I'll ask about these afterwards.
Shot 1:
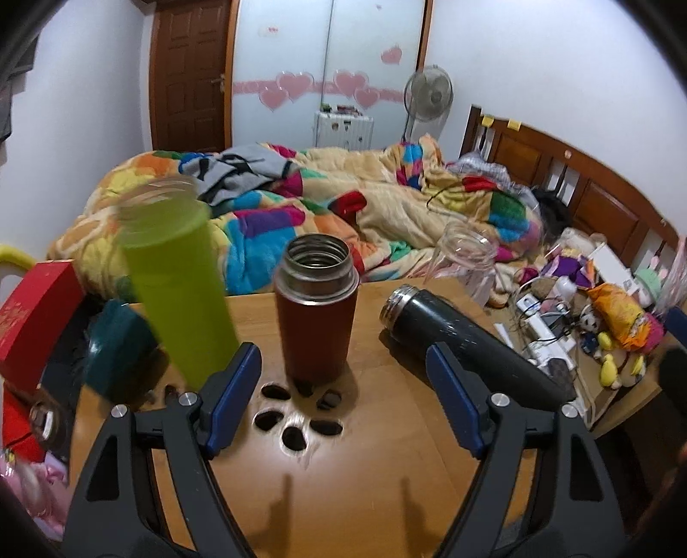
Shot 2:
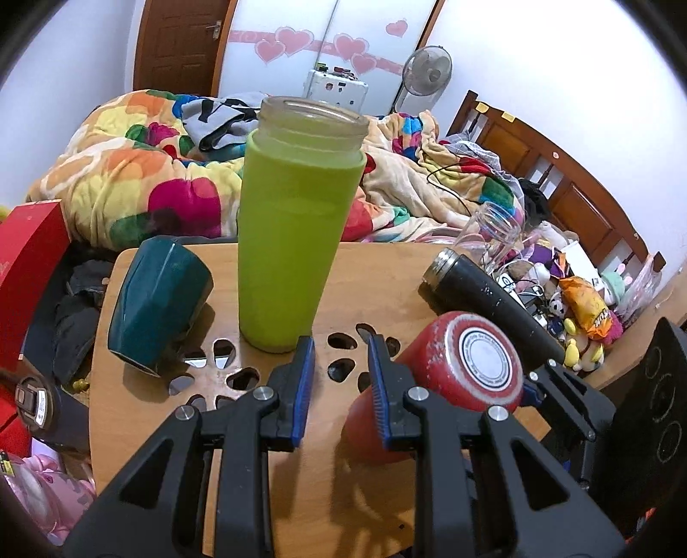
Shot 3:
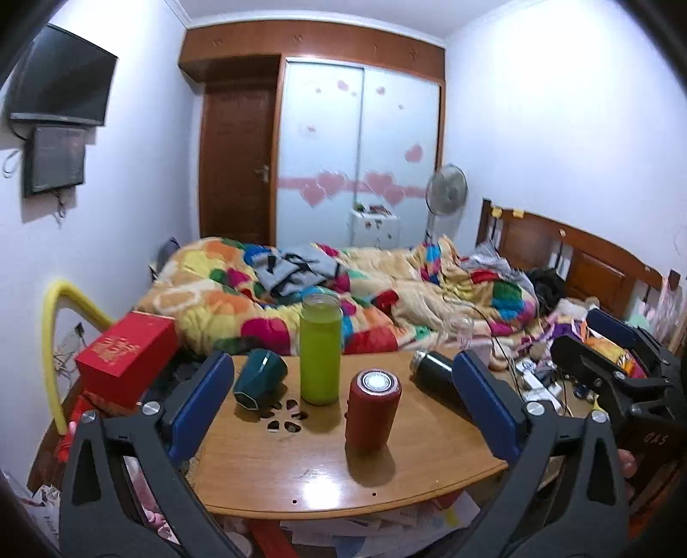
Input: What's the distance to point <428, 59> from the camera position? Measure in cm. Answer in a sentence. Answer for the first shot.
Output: From where the picture was taken, point <428, 59> is about 157.3 centimetres away.
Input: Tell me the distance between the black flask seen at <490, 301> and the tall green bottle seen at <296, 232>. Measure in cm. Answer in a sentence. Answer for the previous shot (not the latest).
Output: The distance of the black flask seen at <490, 301> from the tall green bottle seen at <296, 232> is about 23.1 centimetres.
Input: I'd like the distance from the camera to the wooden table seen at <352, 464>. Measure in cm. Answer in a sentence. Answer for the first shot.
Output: The wooden table seen at <352, 464> sits 17.3 centimetres from the camera.
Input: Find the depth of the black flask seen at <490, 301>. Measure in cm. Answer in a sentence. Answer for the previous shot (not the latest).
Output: Seen from the camera, the black flask seen at <490, 301> lies at a depth of 25.8 centimetres.
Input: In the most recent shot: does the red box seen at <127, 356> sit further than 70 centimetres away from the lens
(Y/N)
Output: N
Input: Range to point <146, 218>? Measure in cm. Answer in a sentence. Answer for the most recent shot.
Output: Point <146, 218> appears at a camera distance of 161.0 centimetres.
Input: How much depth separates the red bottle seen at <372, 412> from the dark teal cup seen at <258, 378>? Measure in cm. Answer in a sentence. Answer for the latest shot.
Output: The difference in camera distance, the dark teal cup seen at <258, 378> minus the red bottle seen at <372, 412>, is 9.6 centimetres.
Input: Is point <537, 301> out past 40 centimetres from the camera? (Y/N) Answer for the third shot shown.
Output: Y
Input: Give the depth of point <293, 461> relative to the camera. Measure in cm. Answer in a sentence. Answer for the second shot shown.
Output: Seen from the camera, point <293, 461> lies at a depth of 15.5 centimetres.
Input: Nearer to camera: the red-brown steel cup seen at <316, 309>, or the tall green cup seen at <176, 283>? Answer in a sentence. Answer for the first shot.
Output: When the red-brown steel cup seen at <316, 309> and the tall green cup seen at <176, 283> are compared by distance to the camera, the closer is the tall green cup.
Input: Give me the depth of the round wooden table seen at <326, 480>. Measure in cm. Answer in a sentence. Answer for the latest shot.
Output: The depth of the round wooden table seen at <326, 480> is 26.6 centimetres.
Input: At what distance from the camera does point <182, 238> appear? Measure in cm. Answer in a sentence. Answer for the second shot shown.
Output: The range from the camera to point <182, 238> is 36.9 centimetres.
